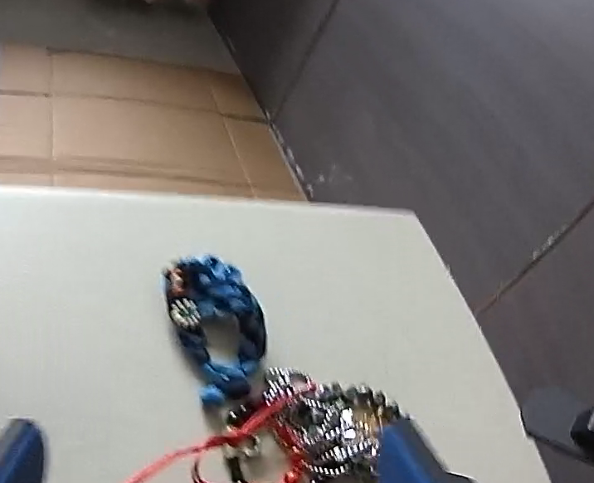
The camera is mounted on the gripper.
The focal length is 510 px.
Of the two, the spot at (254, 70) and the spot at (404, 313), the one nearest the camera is the spot at (404, 313).
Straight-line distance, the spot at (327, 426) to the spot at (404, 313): 12 cm.
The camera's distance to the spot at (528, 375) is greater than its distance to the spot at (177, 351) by 44 cm.
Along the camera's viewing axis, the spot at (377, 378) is 29 cm out.
